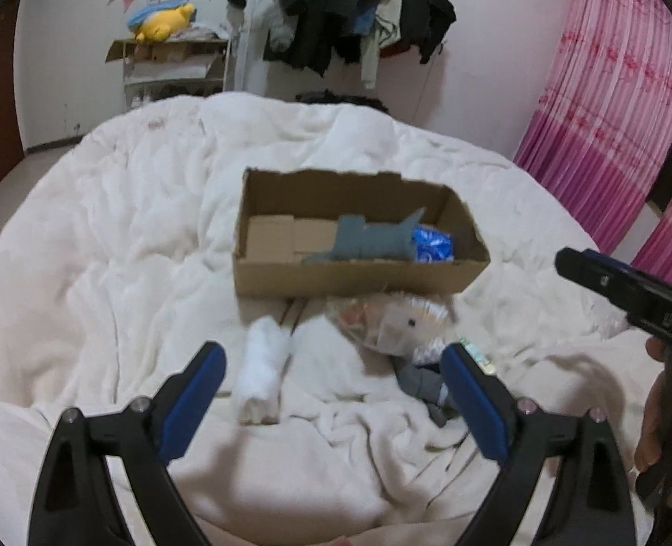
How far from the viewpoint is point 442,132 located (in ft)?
7.078

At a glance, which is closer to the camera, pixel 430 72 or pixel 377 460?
pixel 377 460

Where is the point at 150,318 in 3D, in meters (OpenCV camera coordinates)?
(-0.202, 0.048, 0.260)

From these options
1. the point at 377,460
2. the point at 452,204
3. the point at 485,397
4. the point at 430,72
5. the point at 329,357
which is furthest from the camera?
the point at 430,72

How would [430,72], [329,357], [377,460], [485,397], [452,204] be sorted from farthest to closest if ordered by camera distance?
[430,72] → [452,204] → [329,357] → [377,460] → [485,397]

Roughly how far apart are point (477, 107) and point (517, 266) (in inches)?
89.75

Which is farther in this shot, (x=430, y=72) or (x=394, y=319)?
(x=430, y=72)

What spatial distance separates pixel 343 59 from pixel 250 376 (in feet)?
6.757

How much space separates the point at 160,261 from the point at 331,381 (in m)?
0.258

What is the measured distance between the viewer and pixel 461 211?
0.337 metres

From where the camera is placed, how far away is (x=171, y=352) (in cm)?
23.2

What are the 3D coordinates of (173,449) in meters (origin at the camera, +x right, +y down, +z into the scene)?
(-0.047, 0.050, 0.060)

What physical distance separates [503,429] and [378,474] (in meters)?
0.158

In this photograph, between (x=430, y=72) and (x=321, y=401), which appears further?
(x=430, y=72)

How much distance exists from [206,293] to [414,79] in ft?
7.319

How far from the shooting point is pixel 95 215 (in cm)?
32.3

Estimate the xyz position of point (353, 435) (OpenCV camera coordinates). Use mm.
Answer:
(15, 130, 203)

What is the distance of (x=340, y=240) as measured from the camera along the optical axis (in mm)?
290

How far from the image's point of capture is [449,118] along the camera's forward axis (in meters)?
2.057

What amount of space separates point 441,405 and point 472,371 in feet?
0.577

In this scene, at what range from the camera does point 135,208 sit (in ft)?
1.158

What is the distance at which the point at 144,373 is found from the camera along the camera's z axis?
221 mm

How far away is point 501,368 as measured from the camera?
32.2 cm
